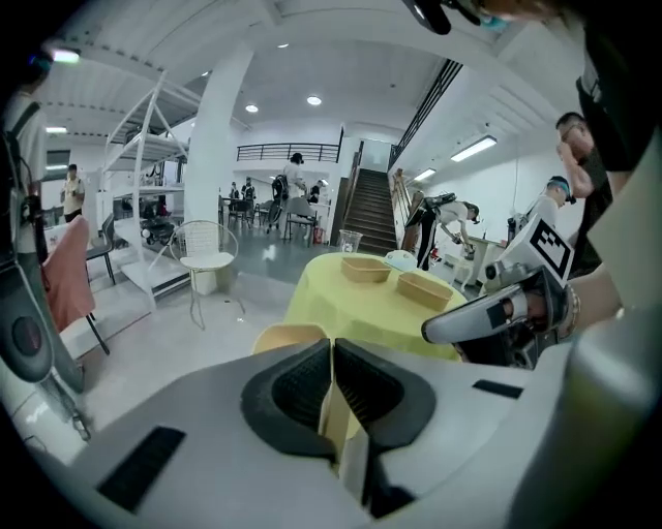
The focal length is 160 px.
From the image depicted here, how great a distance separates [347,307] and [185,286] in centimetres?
190.3

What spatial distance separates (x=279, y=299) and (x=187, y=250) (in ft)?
3.271

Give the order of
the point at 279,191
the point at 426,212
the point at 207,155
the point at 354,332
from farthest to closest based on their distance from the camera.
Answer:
the point at 279,191, the point at 426,212, the point at 207,155, the point at 354,332

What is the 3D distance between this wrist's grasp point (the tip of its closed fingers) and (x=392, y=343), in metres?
0.235

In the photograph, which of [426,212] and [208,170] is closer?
[208,170]

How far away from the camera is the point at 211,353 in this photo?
0.804 meters

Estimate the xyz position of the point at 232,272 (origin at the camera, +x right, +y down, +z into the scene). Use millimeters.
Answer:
(-1000, 84, 1428)

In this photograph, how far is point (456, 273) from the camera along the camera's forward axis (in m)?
1.711

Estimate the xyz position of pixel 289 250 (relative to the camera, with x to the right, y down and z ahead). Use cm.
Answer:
(-66.1, -21.1, 240.3)

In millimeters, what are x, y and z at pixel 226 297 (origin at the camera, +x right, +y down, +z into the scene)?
(-1056, 334, 1383)

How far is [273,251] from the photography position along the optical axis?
7.476ft

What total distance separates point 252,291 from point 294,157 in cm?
236.0

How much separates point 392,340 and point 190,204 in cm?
168.3

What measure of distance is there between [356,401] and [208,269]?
1.222 metres

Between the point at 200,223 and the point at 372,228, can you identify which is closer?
the point at 200,223

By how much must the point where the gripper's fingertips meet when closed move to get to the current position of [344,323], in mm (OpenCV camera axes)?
(22, 78, 218)

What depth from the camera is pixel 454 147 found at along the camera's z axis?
86.73 inches

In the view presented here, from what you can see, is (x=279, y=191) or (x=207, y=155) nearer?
(x=207, y=155)

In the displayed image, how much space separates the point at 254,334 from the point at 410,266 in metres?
1.146

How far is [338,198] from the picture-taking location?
2.716 m

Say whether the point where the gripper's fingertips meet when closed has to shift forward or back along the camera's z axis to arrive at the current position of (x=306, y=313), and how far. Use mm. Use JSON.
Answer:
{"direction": "forward", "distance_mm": 314}

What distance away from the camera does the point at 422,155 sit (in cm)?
297.5

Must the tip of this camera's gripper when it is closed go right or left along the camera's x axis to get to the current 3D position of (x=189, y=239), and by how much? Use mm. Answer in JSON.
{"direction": "left", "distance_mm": 1295}

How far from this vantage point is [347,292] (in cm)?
39.8

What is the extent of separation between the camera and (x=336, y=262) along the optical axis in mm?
608

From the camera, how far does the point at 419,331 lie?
0.904 ft

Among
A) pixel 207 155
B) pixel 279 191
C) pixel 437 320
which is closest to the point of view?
pixel 437 320
